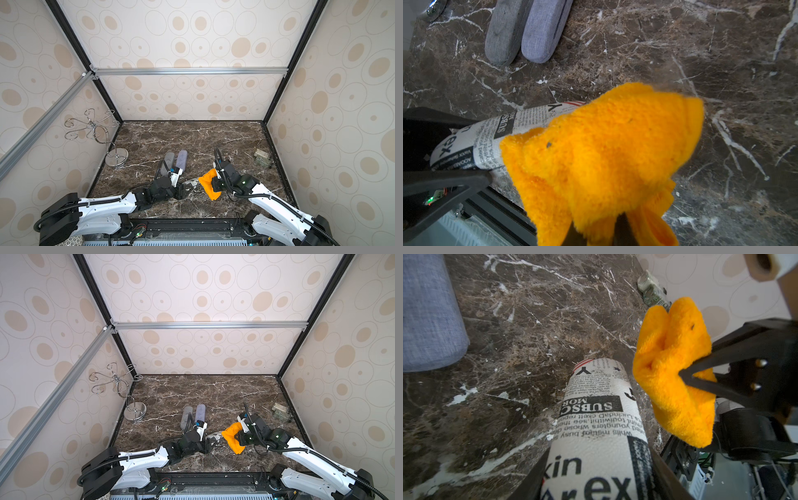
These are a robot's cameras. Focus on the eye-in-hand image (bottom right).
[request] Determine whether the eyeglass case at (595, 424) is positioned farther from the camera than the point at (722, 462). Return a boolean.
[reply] false
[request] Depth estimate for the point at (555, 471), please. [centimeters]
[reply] approx. 6.5 cm
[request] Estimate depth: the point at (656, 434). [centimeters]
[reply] approx. 28.5 cm
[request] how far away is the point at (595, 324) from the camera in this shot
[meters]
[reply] approx. 0.281 m
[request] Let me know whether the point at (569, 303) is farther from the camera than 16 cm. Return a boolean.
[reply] true
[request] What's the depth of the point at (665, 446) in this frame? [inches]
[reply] approx. 11.4 in
